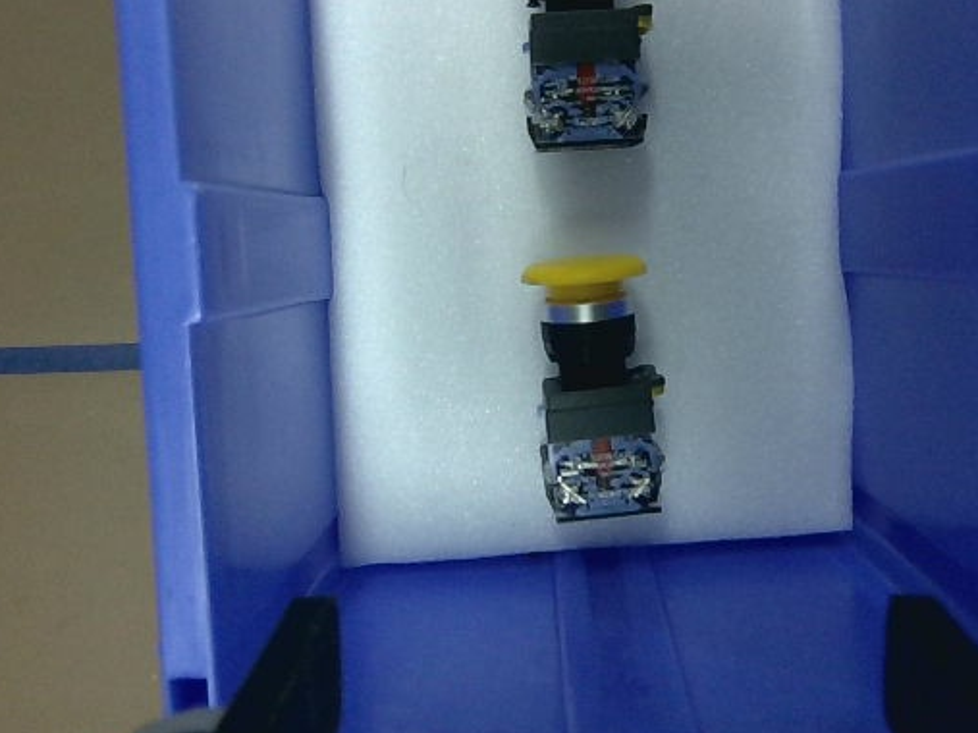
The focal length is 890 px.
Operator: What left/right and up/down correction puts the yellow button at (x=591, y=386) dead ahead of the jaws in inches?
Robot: 0.0 inches left; 0.7 inches up
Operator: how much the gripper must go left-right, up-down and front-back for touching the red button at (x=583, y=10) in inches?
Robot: 0.2 inches left; 5.0 inches up; 4.6 inches forward
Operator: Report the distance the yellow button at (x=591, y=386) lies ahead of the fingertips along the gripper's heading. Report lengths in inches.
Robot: 4.4 inches
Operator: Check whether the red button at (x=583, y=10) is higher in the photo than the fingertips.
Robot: yes
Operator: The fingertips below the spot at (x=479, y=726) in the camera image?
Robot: no
